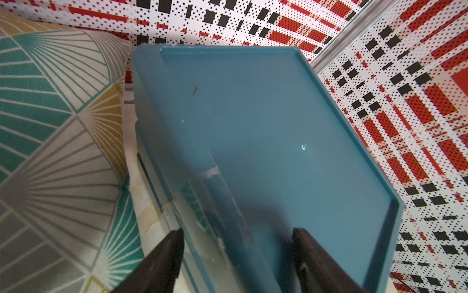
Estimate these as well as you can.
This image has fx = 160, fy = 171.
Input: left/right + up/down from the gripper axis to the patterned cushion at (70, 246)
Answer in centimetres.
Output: The alignment correction needed for the patterned cushion at (70, 246) in the tool frame is 11.6 centimetres left and 2.4 centimetres down.
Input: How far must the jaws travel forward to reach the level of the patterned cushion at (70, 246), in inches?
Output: The gripper's remaining advance to be level with the patterned cushion at (70, 246) is 0.4 inches.
